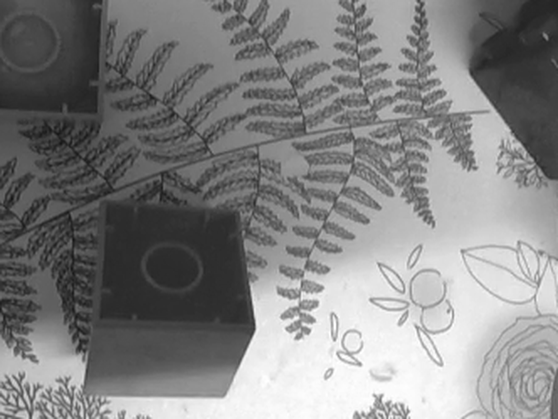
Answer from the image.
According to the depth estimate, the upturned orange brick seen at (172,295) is 13cm from the camera.
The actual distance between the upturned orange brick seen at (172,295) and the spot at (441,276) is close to 8cm.
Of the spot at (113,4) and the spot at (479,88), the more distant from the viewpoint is the spot at (479,88).
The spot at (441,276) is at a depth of 18cm.
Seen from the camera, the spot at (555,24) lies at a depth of 15cm.
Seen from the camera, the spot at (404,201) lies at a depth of 17cm.
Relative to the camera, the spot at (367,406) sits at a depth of 17cm.
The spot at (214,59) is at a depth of 16cm.
